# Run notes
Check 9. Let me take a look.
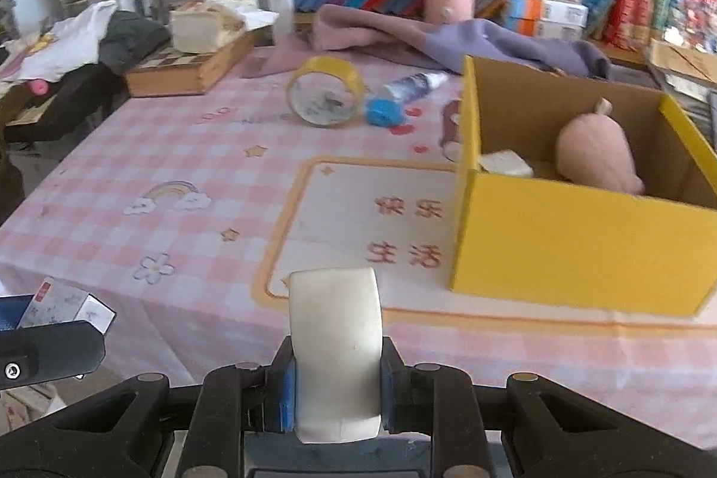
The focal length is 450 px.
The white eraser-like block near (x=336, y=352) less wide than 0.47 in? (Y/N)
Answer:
N
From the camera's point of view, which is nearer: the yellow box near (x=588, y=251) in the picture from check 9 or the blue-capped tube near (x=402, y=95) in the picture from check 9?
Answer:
the yellow box
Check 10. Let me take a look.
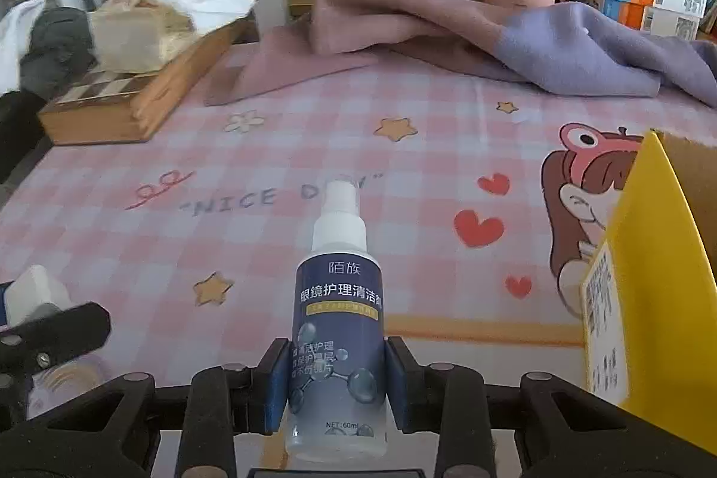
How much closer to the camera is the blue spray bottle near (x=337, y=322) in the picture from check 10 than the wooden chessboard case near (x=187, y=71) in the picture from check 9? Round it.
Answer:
19 in
